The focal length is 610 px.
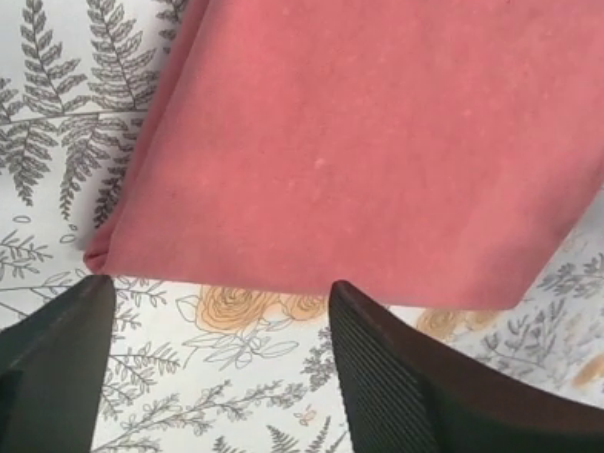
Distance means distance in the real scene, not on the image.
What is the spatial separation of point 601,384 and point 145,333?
1.616ft

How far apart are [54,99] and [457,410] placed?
132 mm

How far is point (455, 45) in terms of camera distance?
221 millimetres

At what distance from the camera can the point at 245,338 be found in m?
0.261

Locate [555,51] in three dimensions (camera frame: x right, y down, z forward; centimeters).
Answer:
(9.8, -6.9, 24.9)

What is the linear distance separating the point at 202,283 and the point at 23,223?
6.5 centimetres

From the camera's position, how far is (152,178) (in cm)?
17.2

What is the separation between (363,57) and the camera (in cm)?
19.8

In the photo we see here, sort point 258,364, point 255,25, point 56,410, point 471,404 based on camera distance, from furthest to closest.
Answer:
point 258,364, point 255,25, point 56,410, point 471,404

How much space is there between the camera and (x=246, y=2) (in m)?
0.161

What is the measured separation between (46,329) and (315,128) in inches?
4.86

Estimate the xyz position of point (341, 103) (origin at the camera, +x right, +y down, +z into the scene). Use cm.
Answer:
(1.3, -4.1, 20.4)

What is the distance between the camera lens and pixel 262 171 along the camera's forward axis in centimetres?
19.8

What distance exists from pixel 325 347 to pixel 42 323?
0.207m

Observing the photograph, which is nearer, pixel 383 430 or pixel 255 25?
pixel 383 430

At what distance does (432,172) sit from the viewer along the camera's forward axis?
0.253 meters

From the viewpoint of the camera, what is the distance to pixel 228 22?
0.527 feet

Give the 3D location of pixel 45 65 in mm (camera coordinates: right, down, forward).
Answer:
(-68, -43, 151)

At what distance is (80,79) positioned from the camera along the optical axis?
159 millimetres

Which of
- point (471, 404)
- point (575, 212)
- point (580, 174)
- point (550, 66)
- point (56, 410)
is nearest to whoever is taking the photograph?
point (471, 404)

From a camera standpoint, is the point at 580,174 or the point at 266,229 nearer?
the point at 266,229

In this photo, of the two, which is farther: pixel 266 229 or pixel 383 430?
pixel 266 229

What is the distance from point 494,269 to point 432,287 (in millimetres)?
37
